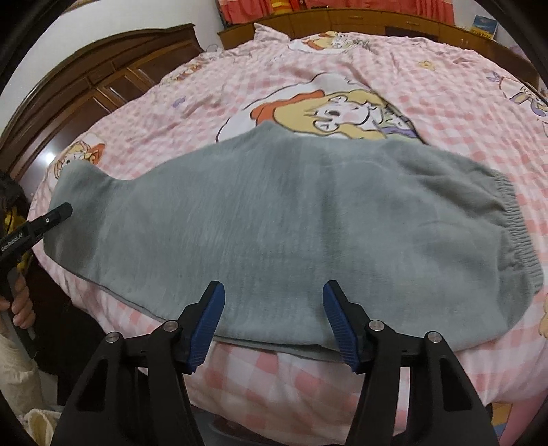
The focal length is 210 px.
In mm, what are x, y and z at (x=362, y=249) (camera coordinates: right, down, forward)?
(58, 13, 131)

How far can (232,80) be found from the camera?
415 millimetres

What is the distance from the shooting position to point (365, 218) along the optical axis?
0.450ft

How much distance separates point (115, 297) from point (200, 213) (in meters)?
0.161

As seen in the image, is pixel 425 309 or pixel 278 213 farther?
pixel 278 213

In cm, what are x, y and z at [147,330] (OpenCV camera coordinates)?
(-12.1, 9.5, 15.9)

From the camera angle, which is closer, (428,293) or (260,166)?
(428,293)

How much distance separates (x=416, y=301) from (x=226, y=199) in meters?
0.170

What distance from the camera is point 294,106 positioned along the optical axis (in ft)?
0.927

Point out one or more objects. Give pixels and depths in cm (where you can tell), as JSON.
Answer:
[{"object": "grey pants", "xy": [274, 220], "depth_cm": 15.9}, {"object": "gathered elastic waistband", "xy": [510, 220]}, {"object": "dark wooden headboard", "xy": [103, 75]}]

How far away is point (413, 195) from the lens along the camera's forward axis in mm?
138

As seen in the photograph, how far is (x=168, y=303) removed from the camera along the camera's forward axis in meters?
0.162

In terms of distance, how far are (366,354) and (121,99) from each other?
1301 mm

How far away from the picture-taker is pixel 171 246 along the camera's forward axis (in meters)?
0.183

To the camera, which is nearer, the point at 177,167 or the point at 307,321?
the point at 307,321

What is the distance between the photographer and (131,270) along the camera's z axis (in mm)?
194

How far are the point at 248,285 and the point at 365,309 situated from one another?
8.2cm

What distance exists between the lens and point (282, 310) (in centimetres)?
13.3
